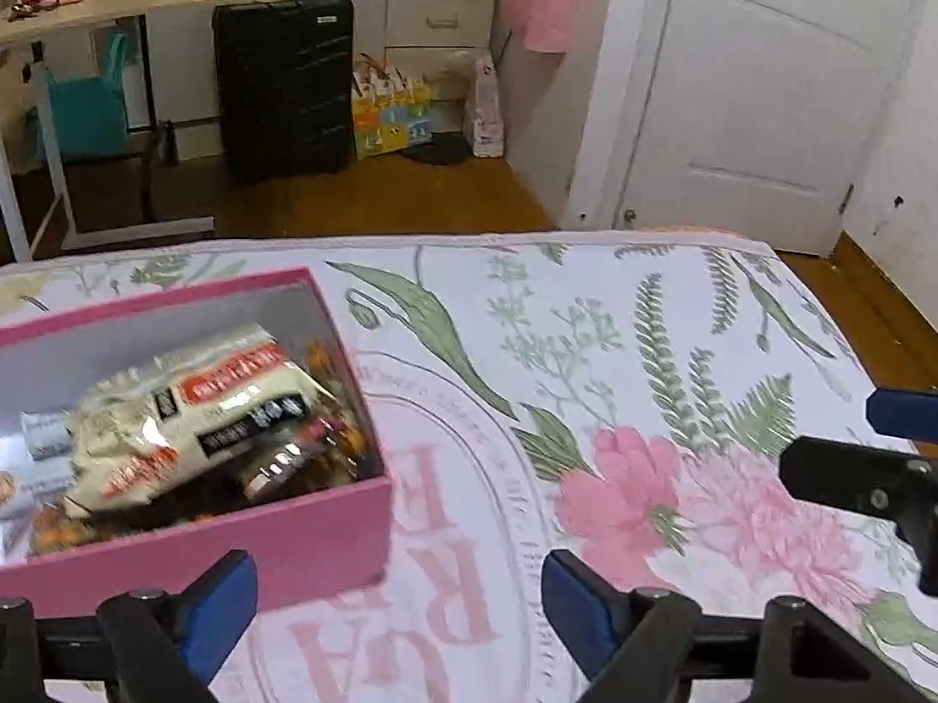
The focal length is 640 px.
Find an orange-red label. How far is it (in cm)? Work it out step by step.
Position in the image: (236, 370)
Endpoints: (183, 397), (281, 348)
Size in the image = sqrt((281 - 183)^2 + (397 - 348)^2) = 110 px
Physical size: about 6.7 cm
Distance = focal length * physical size / size in the image = 640 * 6.7 / 110 = 39.0 cm
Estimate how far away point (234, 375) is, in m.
0.370
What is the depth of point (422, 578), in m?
0.403
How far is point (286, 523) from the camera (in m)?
0.318
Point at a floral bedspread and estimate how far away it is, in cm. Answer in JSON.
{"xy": [607, 397], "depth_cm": 52.3}
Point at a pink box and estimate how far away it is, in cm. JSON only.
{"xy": [316, 546], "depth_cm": 34.3}
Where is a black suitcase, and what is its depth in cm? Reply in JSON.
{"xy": [283, 57], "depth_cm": 142.2}
